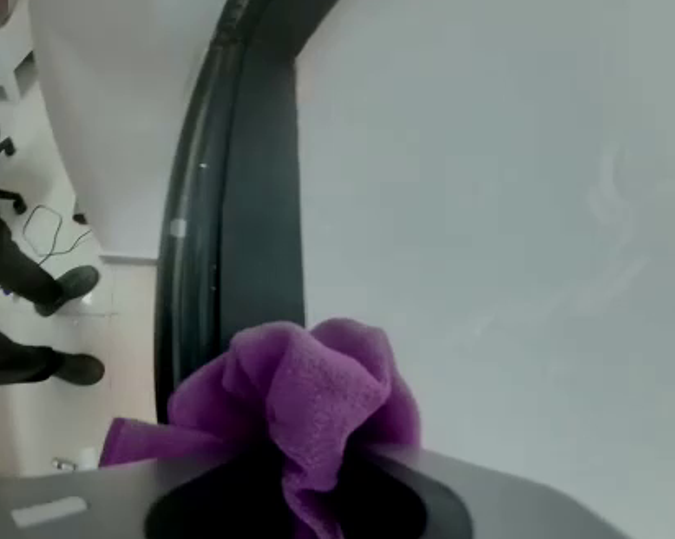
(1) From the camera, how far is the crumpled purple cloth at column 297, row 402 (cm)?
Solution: The camera is 7.4 cm from the crumpled purple cloth at column 297, row 402.
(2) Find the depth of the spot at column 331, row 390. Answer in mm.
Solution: 77 mm or so.
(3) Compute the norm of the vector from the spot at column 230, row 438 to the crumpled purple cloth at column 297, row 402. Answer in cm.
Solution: About 3.5 cm, straight-line.
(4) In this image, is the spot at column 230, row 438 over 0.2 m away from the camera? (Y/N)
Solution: N
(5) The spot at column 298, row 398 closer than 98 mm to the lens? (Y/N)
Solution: Y
